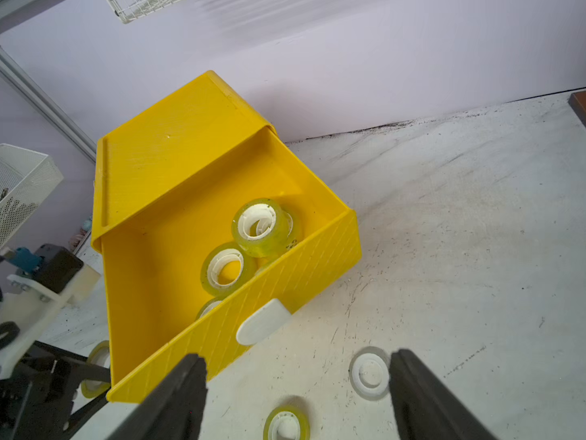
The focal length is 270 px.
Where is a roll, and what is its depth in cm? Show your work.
Pixel: (287, 427)
Opposite edges: (263, 431), (309, 431)
Apparent span = 309 - 263 = 46 px
Physical span ≈ 5.0 cm
Depth = focal length · physical span / apparent span = 270 · 5.0 / 46 = 29.3 cm
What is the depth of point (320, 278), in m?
0.205
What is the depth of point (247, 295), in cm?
17.1
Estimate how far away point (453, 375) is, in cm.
28.1
